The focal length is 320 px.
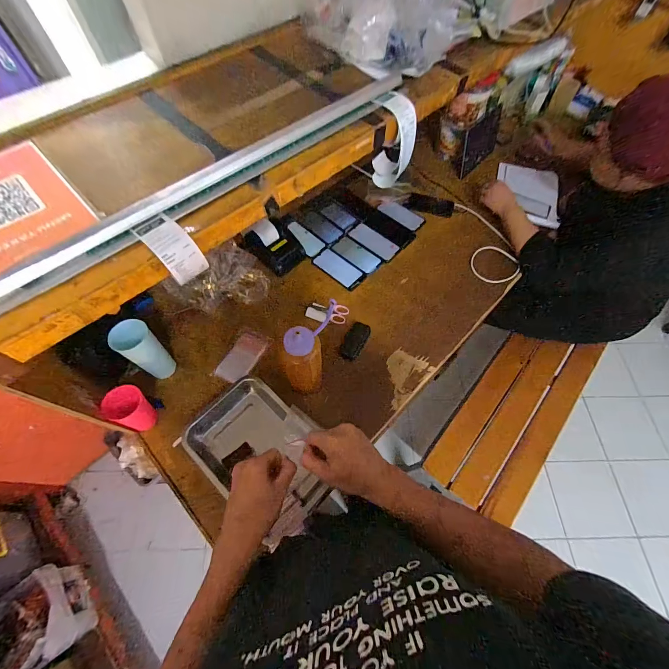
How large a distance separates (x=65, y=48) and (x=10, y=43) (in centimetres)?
30.7

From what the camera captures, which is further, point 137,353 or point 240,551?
point 137,353

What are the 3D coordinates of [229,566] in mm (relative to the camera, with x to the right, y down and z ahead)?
(-120, 263, 358)

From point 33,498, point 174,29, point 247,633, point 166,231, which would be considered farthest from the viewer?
point 33,498

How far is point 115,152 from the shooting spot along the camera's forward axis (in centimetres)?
54.5

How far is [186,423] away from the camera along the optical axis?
72.7cm

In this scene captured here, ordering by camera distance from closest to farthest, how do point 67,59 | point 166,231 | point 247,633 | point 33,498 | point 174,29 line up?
point 247,633
point 166,231
point 174,29
point 33,498
point 67,59

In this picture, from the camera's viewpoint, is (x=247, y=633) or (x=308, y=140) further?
(x=308, y=140)

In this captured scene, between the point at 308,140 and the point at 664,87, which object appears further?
the point at 664,87

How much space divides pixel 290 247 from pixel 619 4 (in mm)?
1459

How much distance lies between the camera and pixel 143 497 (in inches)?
57.48

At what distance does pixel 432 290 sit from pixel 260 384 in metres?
0.560

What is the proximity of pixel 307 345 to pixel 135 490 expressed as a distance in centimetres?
141.5

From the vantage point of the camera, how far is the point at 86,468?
1.359 m

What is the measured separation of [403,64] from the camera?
715mm

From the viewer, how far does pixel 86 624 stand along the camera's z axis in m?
0.979

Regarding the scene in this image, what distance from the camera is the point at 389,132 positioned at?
25.76 inches

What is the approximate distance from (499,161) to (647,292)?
2.202 ft

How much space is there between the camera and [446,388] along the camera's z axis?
1410 mm

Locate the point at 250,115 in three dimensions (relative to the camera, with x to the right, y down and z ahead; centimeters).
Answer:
(-16.5, -43.1, 62.2)

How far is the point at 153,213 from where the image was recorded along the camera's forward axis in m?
0.483

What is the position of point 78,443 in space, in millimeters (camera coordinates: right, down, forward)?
(-1074, 458, 1321)

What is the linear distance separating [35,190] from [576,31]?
1.896 meters
